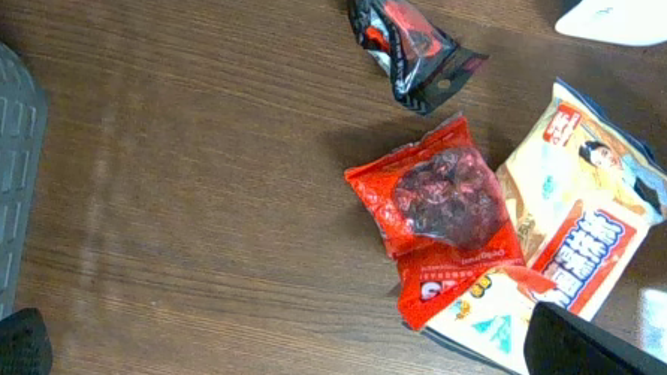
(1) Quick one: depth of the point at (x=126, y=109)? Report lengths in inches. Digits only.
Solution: 14.6
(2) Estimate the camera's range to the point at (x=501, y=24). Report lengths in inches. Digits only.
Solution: 15.9
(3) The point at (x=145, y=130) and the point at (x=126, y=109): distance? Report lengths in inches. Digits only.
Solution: 0.9
